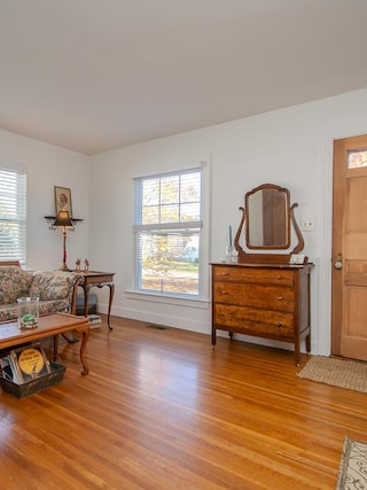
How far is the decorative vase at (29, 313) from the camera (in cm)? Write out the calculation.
Opposite edges: (28, 296), (28, 329)
Real size ~ 24.8 cm
Size in the image = 329 - 296 = 33 px
Focal length ~ 330 px
Depth = focal length * real size / size in the image = 330 * 24.8 / 33 = 248.0 cm
